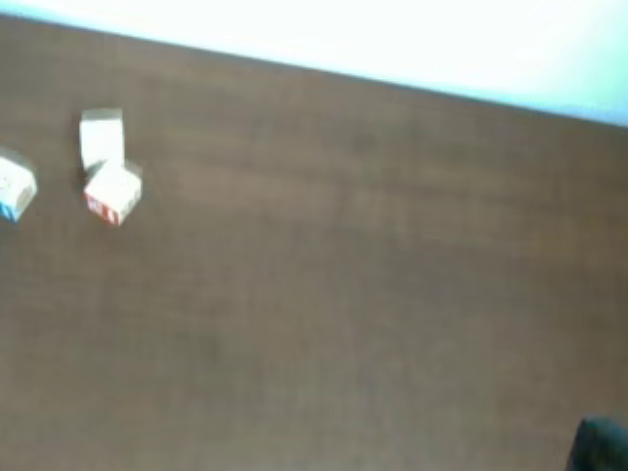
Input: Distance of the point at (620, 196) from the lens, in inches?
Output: 24.0
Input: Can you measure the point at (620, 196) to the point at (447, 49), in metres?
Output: 0.202
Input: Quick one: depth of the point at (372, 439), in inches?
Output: 18.6
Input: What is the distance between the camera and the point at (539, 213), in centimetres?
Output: 58.2
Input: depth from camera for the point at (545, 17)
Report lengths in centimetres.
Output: 52.6
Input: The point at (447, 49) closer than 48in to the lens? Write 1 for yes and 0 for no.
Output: 1
